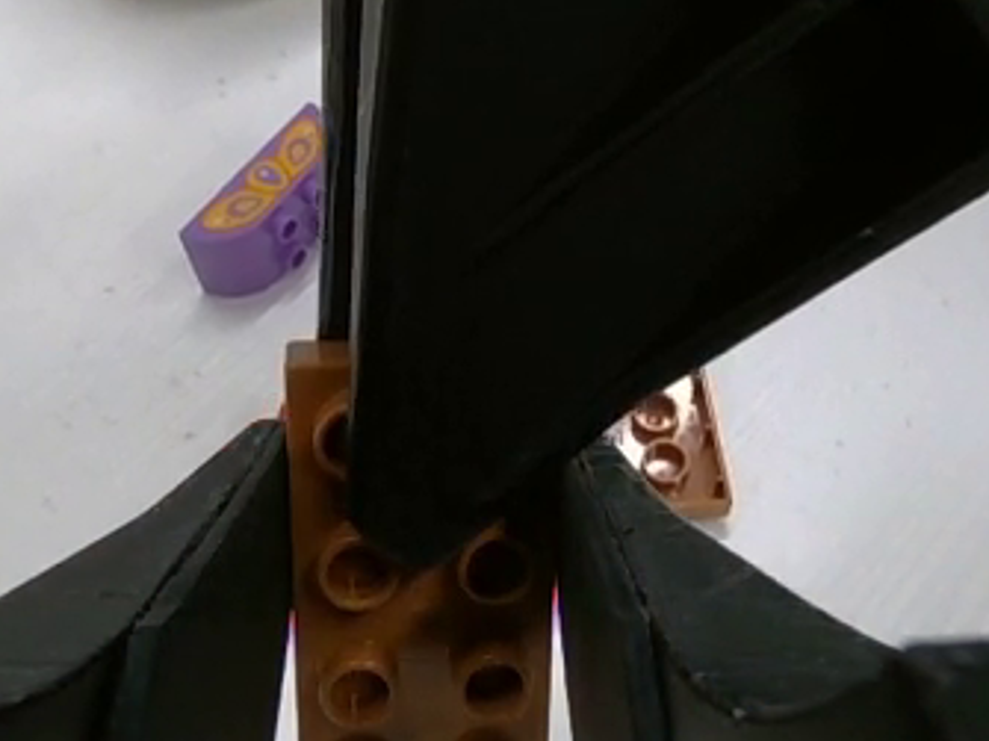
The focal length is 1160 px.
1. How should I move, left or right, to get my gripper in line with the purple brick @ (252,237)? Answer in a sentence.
With respect to the fingers, the purple brick @ (252,237) is located on the left.
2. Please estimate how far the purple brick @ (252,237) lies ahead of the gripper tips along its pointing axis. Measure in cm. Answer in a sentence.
The along-axis distance from the fingertips to the purple brick @ (252,237) works out to 16.1 cm.
